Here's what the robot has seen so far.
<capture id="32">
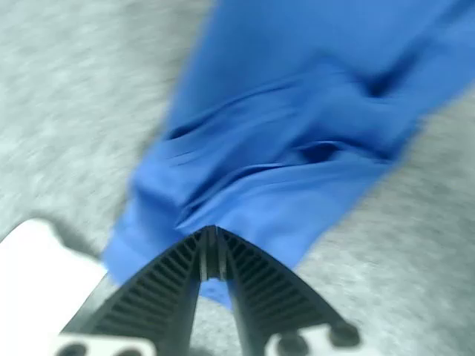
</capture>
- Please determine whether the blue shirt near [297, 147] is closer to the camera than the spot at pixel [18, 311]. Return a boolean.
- True
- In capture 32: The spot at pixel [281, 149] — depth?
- Approx. 18.9cm
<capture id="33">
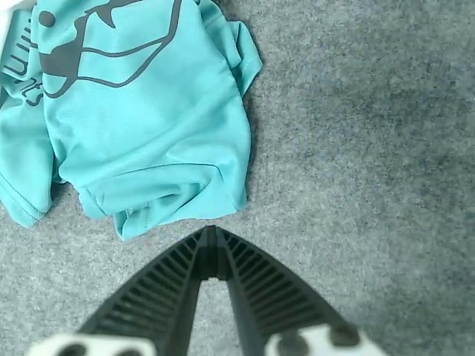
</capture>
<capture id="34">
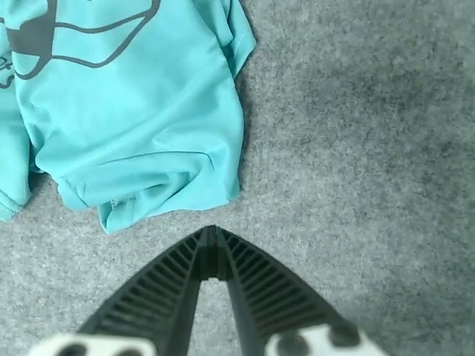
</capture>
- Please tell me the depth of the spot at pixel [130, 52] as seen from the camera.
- Approx. 18.9cm
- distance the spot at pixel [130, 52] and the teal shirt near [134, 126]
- Approx. 4.3cm
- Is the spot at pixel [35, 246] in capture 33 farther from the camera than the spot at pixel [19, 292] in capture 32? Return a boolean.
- True
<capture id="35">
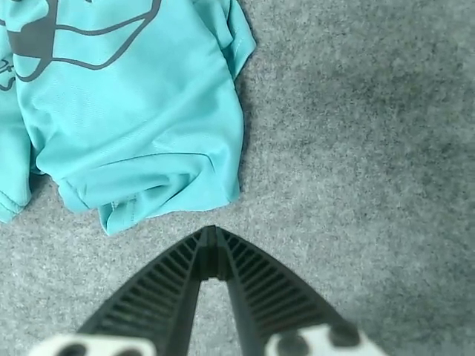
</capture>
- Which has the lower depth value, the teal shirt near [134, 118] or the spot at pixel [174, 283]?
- The spot at pixel [174, 283]
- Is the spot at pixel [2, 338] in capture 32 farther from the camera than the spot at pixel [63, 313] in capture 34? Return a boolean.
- False
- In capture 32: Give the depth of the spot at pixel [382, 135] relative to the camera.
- Approx. 18.1cm
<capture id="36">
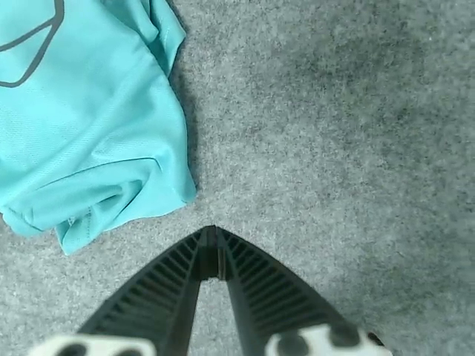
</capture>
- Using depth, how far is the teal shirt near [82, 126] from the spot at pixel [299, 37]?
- Approx. 13.9cm
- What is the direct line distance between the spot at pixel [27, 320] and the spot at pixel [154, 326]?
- Approx. 24.5cm
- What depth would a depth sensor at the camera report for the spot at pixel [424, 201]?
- Approx. 22.2cm
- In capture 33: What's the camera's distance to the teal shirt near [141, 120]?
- Approx. 22.4cm
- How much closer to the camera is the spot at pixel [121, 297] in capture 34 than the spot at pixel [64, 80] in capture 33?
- 12.9cm
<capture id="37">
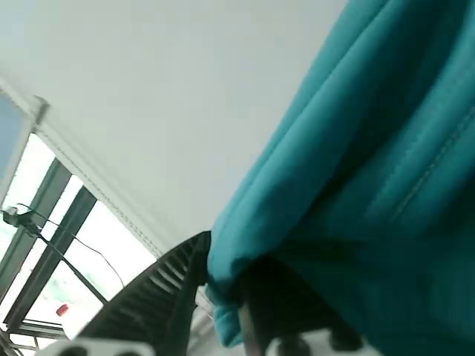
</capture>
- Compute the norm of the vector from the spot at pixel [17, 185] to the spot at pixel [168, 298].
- Approx. 122.8cm
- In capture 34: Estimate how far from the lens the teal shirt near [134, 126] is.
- Approx. 20.8cm
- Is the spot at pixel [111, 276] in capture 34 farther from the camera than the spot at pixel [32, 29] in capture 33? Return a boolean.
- True
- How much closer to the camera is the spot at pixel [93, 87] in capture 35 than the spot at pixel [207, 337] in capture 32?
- 3.3cm
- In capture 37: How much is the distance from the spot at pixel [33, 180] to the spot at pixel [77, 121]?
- Approx. 48.1cm
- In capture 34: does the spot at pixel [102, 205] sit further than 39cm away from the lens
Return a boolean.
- False
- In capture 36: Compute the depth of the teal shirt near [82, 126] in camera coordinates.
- Approx. 19.3cm
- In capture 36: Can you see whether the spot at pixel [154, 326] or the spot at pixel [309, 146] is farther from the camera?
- The spot at pixel [309, 146]
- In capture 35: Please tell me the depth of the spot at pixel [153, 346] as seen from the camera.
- Approx. 7.3cm
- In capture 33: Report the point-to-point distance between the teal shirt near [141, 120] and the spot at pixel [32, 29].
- Approx. 8.3cm
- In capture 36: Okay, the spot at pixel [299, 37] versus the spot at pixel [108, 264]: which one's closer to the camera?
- The spot at pixel [299, 37]
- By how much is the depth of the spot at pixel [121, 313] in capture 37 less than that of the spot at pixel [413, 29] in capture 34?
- 12.4cm
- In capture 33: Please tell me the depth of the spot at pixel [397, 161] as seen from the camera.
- Approx. 23.8cm
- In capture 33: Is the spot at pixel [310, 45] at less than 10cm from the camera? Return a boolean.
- False
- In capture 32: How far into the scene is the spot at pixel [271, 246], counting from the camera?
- Approx. 19.6cm
